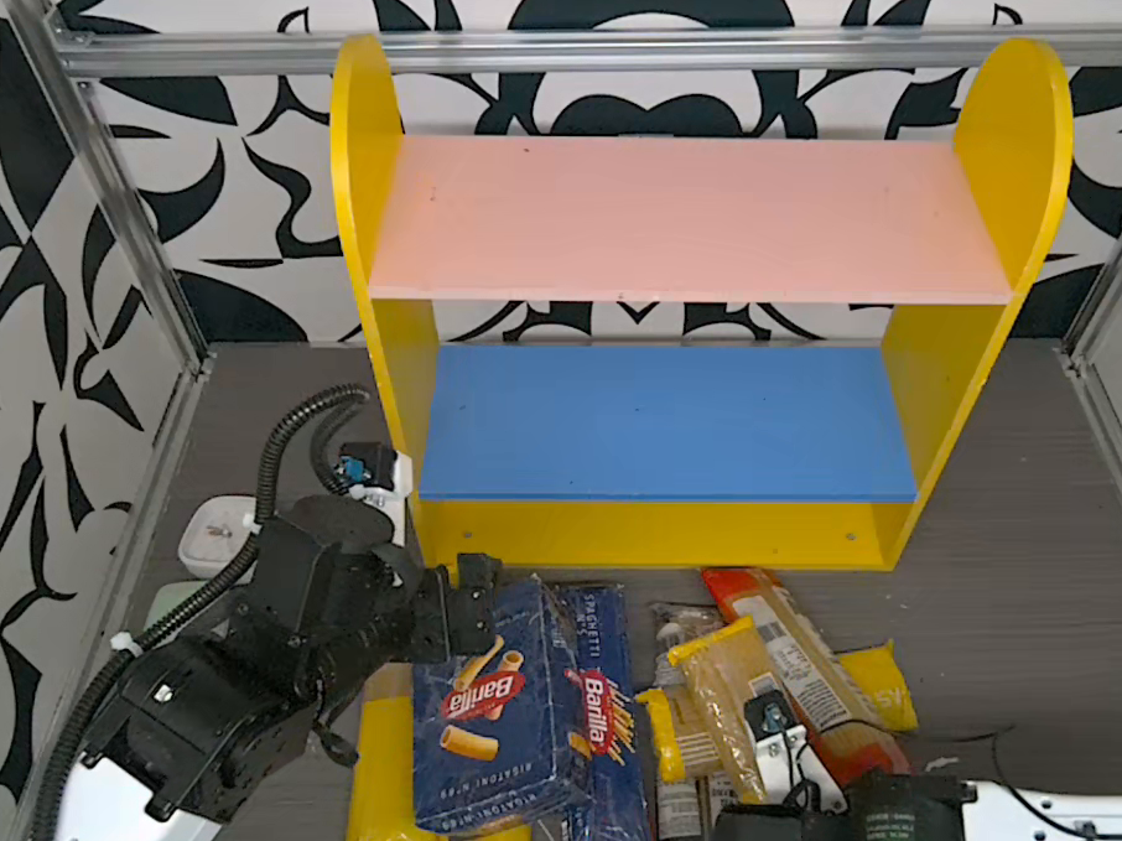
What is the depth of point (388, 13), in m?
0.938
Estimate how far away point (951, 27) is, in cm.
95.3
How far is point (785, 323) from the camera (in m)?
1.258
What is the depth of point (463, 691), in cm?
83.5
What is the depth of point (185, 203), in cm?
109.9
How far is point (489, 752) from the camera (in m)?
0.789
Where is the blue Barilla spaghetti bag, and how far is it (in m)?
(603, 836), 0.782 m
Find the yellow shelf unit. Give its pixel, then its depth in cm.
(687, 353), 126.7 cm
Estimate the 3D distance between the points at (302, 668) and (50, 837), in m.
0.135
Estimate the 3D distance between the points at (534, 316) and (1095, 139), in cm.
68.6
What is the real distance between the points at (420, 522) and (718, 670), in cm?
33.1
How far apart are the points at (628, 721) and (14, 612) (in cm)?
60.7
